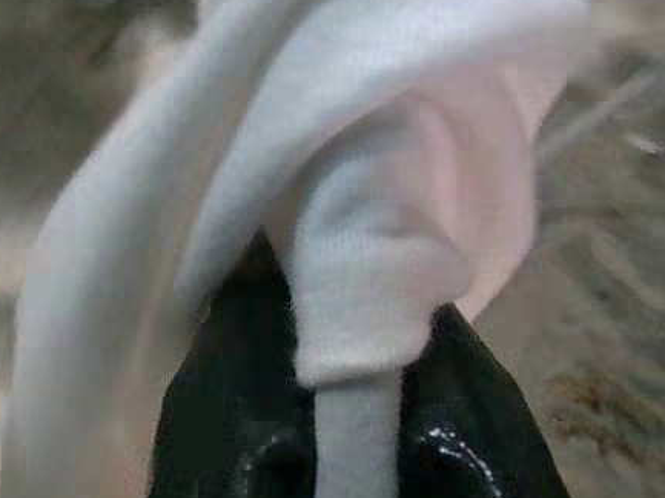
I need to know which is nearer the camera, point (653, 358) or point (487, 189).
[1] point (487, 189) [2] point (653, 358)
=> [1] point (487, 189)
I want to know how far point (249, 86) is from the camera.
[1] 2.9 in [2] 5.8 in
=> [1] 2.9 in
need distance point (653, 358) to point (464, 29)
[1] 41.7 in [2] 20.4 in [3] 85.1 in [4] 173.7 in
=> [1] 41.7 in
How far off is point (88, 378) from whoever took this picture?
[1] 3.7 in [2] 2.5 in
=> [1] 3.7 in
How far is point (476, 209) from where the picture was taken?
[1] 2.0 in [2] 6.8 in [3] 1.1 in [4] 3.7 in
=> [4] 3.7 in
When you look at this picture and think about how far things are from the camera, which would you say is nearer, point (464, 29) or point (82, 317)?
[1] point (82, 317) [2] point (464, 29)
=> [2] point (464, 29)
